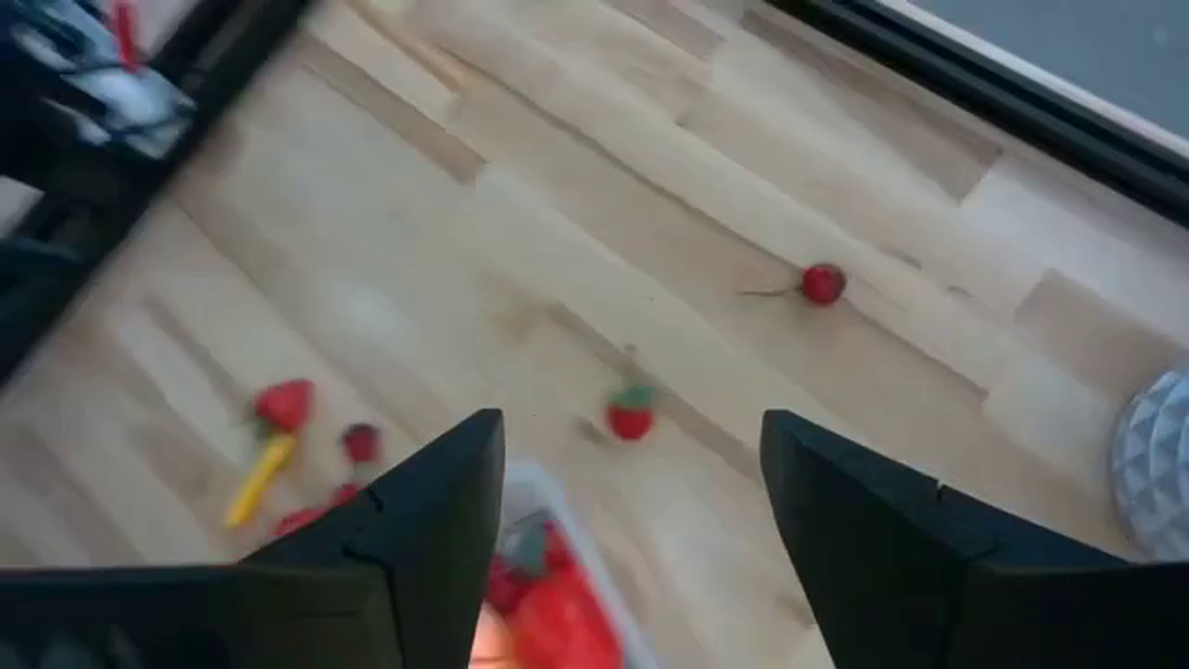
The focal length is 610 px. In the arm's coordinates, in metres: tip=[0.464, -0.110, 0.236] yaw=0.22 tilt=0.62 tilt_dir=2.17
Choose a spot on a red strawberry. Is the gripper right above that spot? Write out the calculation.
Red strawberry: pixel (283, 402)
Spot straight below the gripper: (718, 453)
Gap right in the picture ≈ -0.261 m
Gap up in the picture ≈ 0.030 m
Picture right, in the arm's axes = (cos(yaw), sin(yaw)) = (cos(0.22), sin(0.22)) = (0.976, 0.218)
Picture up, in the arm's axes = (-sin(yaw), cos(yaw)) = (-0.218, 0.976)
Move = gap right × picture right + gap up × picture up = -0.261 × (0.976, 0.218) + 0.030 × (-0.218, 0.976) = (-0.261, -0.028) m
Target = tip + move = (0.464, -0.110) + (-0.261, -0.028) = (0.203, -0.138) m
Length of the move = √((-0.261)² + (-0.028)²) = 0.262 m
Lined up (within 0.02 m)? 0.262 ≥ 0.02, so no
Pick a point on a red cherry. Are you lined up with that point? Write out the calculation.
Red cherry: pixel (823, 277)
Spot straight below the gripper: (718, 453)
Gap right in the picture ≈ 0.061 m
Gap up in the picture ≈ 0.092 m
Picture right, in the arm's axes = (cos(yaw), sin(yaw)) = (cos(0.22), sin(0.22)) = (0.976, 0.218)
Picture up, in the arm's axes = (-sin(yaw), cos(yaw)) = (-0.218, 0.976)
Move = gap right × picture right + gap up × picture up = 0.061 × (0.976, 0.218) + 0.092 × (-0.218, 0.976) = (0.039, 0.103) m
Target = tip + move = (0.464, -0.110) + (0.039, 0.103) = (0.503, -0.007) m
Length of the move = √(0.039² + 0.103²) = 0.110 m
Lined up (within 0.02 m)? 0.110 ≥ 0.02, so no
